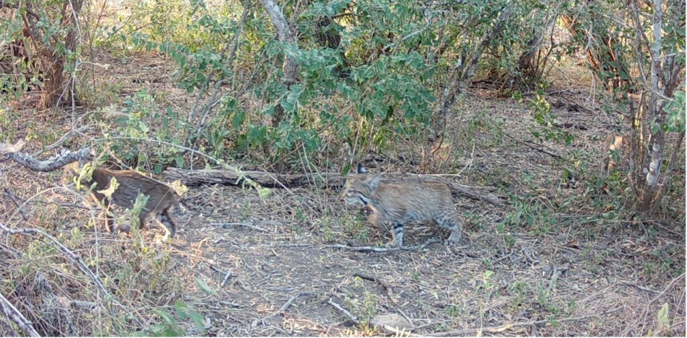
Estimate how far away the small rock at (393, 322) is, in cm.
559.0
